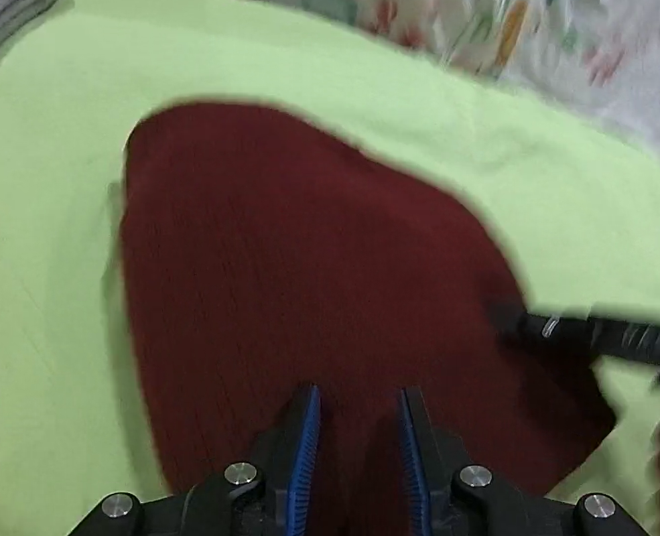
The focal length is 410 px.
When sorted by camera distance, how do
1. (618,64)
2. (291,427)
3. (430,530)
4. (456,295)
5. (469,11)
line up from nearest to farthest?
(430,530), (291,427), (456,295), (469,11), (618,64)

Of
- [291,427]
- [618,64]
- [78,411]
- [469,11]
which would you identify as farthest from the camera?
[618,64]

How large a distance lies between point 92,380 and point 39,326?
4.3 centimetres

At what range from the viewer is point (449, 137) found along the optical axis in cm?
44.5

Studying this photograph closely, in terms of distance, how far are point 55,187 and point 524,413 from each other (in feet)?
0.997

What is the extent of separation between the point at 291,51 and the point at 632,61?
718 mm

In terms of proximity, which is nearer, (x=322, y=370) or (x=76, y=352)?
(x=322, y=370)

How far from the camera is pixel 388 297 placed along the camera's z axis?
0.174 metres

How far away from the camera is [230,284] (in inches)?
6.15

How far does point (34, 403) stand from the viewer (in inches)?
5.89

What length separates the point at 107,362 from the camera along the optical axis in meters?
0.177

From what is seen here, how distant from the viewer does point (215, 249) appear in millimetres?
165

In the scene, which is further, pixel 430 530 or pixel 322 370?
pixel 322 370

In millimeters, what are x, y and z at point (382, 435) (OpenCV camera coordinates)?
(17, 54, 128)

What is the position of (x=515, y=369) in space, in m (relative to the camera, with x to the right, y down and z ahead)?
(0.093, 0.050, 0.190)

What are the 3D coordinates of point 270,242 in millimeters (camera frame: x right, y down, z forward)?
(-24, -11, 168)

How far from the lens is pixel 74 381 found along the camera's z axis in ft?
0.540

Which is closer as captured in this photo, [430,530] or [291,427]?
[430,530]

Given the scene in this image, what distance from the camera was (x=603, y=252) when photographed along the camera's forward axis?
1.353ft

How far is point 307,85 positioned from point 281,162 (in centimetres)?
21.8

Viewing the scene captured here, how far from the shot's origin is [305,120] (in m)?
0.259

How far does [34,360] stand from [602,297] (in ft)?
1.530

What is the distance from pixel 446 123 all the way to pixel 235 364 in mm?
413
